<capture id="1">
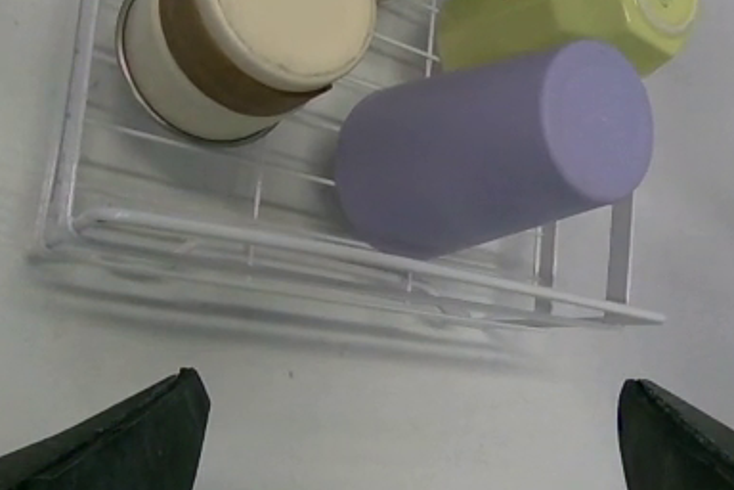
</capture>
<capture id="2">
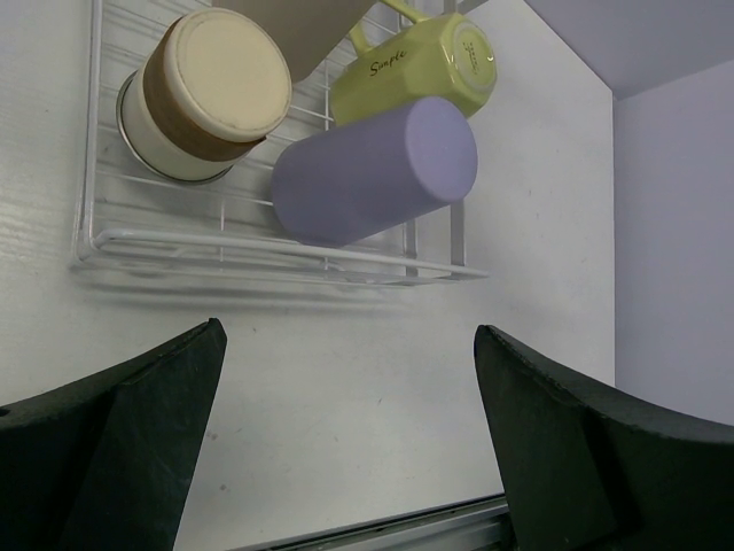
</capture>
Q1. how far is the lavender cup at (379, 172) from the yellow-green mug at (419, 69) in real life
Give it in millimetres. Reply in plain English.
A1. ~95 millimeters

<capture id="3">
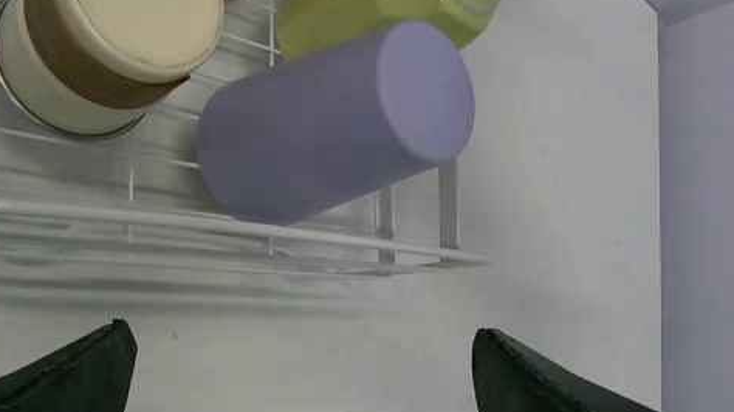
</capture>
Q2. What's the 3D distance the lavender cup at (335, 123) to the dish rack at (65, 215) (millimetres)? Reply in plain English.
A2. About 115 millimeters.

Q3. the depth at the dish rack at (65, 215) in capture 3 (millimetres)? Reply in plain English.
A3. Close to 192 millimeters.

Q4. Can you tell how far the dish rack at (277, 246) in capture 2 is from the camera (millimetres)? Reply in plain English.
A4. Approximately 218 millimeters.

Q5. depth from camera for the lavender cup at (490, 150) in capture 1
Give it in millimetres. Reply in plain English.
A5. Close to 276 millimeters.

